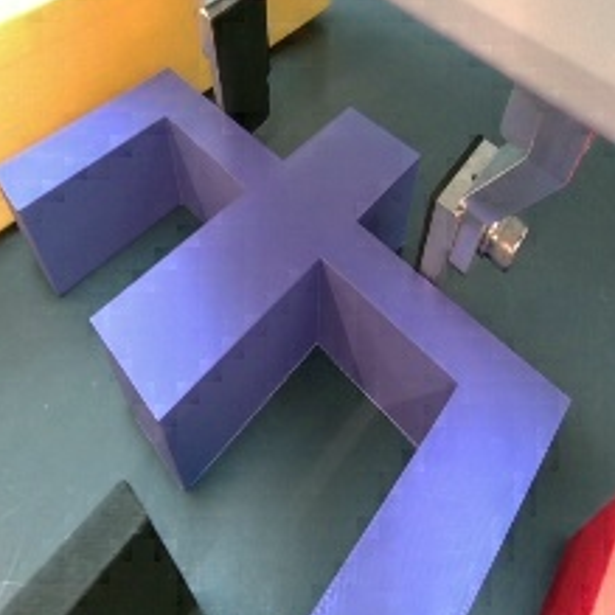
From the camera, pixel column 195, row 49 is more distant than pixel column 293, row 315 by 6.7 centimetres.
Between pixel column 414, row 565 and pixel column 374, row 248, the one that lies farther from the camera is pixel column 374, row 248.
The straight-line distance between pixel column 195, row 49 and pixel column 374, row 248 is 12.1 centimetres.
